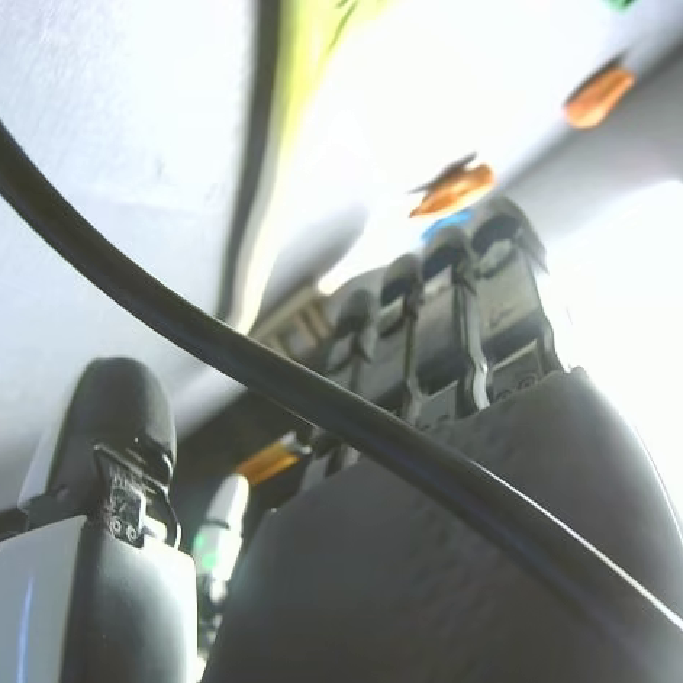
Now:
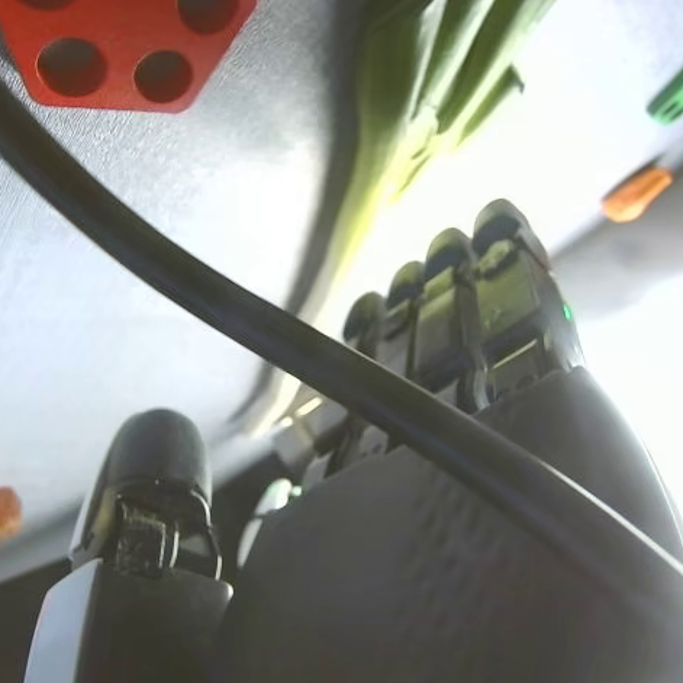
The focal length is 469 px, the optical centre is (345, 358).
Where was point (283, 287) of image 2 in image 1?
[232, 174]
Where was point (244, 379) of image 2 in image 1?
[206, 289]
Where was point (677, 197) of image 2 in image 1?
[643, 105]
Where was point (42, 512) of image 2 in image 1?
[16, 433]
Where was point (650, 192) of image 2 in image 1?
[612, 93]
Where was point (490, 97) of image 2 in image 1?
out of view
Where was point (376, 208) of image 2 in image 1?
[312, 65]
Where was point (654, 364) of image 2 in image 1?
[617, 278]
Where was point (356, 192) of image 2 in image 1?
[290, 48]
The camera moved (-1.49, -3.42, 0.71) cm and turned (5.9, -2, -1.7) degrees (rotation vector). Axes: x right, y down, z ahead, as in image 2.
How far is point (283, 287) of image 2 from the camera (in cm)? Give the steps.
In image 1: (232, 174)
Lens distortion: small
With the camera's turn undone = (232, 174) rotated by (-5.9, 2, 1.7) degrees = (257, 226)
Shift in y = 226 − 287 = -61 px
Pixels from centre = 226 − 358 = -132 px
Depth = (focal length × move down − pixels from centre × move ahead) ÷ shift = (469 × (-3.42) − (-132) × 0.71) ÷ (-61) = (-1603.98 − (-93.72)) ÷ (-61) = -1510.26 ÷ (-61) = 24.8 cm
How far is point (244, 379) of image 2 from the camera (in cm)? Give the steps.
In image 1: (206, 289)
Lens distortion: small
With the camera's turn undone = (206, 289) rotated by (-5.9, 2, 1.7) degrees = (226, 334)
Shift in y = 334 − 379 = -45 px
Pixels from centre = 334 − 358 = -24 px
Depth = (focal length × move down − pixels from centre × move ahead) ÷ shift = (469 × (-3.42) − (-24) × 0.71) ÷ (-45) = (-1603.98 − (-17.04)) ÷ (-45) = -1586.94 ÷ (-45) = 35.3 cm
